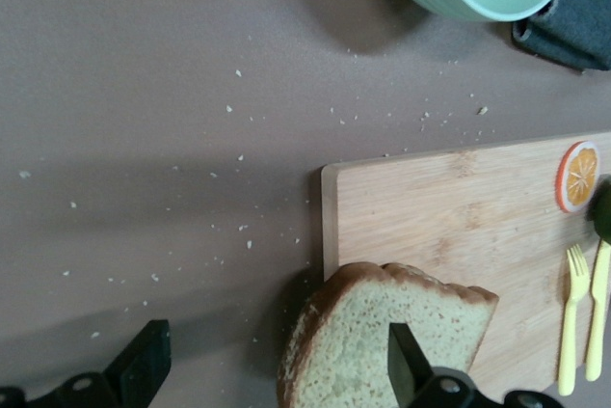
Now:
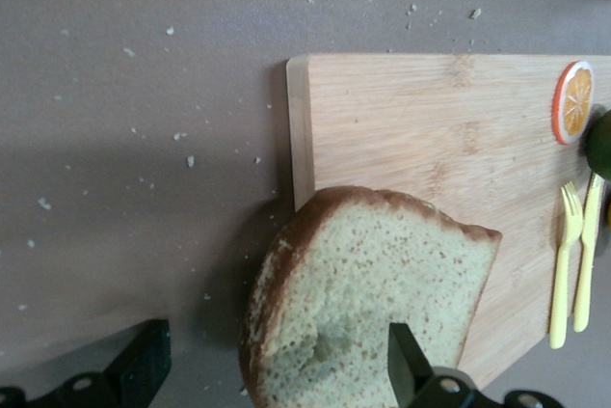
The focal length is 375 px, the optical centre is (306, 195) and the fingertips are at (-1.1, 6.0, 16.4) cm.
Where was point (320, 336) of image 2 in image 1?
[337, 377]
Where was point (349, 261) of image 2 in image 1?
[361, 323]
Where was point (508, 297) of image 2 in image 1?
[512, 347]
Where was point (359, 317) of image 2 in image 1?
[369, 364]
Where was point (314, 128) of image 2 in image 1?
[340, 221]
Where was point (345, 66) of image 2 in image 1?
[365, 174]
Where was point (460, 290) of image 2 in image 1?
[457, 344]
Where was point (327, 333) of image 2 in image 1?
[343, 374]
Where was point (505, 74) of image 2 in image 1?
[507, 161]
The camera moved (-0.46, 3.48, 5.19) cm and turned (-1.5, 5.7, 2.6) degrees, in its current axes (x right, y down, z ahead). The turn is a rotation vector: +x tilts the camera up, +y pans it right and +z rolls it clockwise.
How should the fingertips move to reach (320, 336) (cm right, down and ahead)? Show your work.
In image 1: (337, 377)
Lens distortion: small
Corrected for the turn = (337, 377) rotated by (1.5, -5.7, -2.6) degrees = (307, 364)
Disparity in y = 364 - 336 = 28 px
Pixels from centre = 364 - 195 = 169 px
Depth = (focal length * move down - pixels from centre * move ahead) / disparity = (375 * 3.48 - 169 * 5.19) / 28 = (1305 - 877.11) / 28 = 427.89 / 28 = 15.3 cm
Right of the camera = (x - centre x) * depth / focal length = (320 - 306) * 15.3 / 375 = 0.6 cm
Down from the camera = (y - centre y) * depth / focal length = (336 - 195) * 15.3 / 375 = 5.8 cm
Offset = (right, down, depth) - fingertips = (0.6, 5.8, 15.3) - (-1.1, 6.0, 16.4) = (1.7, -0.2, -1.1) cm
Between the fingers? yes
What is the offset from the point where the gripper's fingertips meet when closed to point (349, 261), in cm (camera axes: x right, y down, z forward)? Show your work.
In image 1: (361, 323)
Lens distortion: small
Corrected for the turn = (361, 323) rotated by (1.5, -5.7, -2.6) degrees = (328, 309)
Disparity in y = 309 - 261 = 48 px
Pixels from centre = 309 - 195 = 114 px
Depth = (focal length * move down - pixels from centre * move ahead) / disparity = (375 * 3.48 - 114 * 5.19) / 48 = (1305 - 591.66) / 48 = 713.34 / 48 = 14.9 cm
Right of the camera = (x - centre x) * depth / focal length = (349 - 306) * 14.9 / 375 = 1.7 cm
Down from the camera = (y - centre y) * depth / focal length = (261 - 195) * 14.9 / 375 = 2.6 cm
Offset = (right, down, depth) - fingertips = (1.7, 2.6, 14.9) - (-1.1, 6.0, 16.4) = (2.8, -3.4, -1.5) cm
Between the fingers? no
